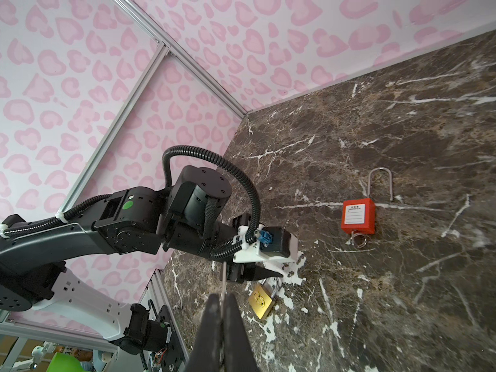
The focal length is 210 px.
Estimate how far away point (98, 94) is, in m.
0.714
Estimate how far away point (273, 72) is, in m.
0.654
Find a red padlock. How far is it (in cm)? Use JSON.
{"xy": [356, 213], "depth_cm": 31.1}
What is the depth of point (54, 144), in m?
0.678
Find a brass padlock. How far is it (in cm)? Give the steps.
Pixel: (262, 301)
Opposite edges: (253, 289), (274, 302)
Apparent span = sqrt((274 - 253)^2 + (302 - 289)^2) = 25 px
Real span: about 4.4 cm
Depth = focal length * real span / apparent span = 210 * 4.4 / 25 = 37.0 cm
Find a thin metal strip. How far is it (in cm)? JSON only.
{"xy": [144, 21], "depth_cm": 72.2}
